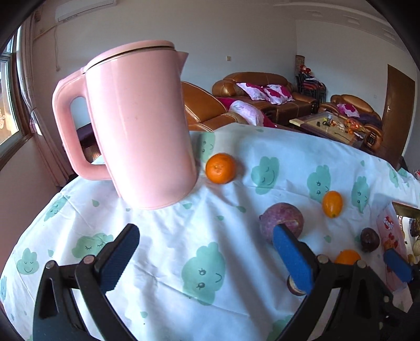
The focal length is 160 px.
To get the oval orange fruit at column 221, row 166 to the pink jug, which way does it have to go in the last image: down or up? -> Up.
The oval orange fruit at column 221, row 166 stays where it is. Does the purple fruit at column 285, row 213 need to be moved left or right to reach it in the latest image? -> Left.
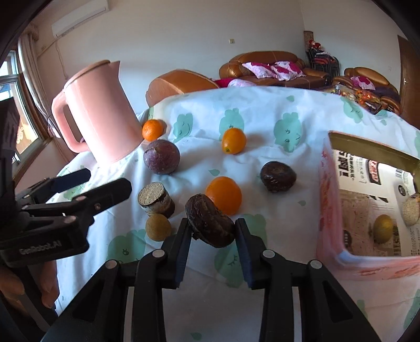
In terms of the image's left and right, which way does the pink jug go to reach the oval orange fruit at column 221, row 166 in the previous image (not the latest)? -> Right.
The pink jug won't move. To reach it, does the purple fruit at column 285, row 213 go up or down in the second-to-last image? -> Up.
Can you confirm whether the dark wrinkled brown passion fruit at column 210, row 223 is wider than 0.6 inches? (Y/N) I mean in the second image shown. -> Y.
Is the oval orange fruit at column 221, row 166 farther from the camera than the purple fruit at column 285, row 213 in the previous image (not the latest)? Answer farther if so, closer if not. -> Farther.
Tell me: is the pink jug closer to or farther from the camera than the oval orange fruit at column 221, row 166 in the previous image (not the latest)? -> Closer.
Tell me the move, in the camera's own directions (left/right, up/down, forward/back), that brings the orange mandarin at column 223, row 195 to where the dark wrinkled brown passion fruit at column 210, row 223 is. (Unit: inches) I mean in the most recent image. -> Left by 0.5 inches, then down by 0.6 inches, then back by 1.7 inches.
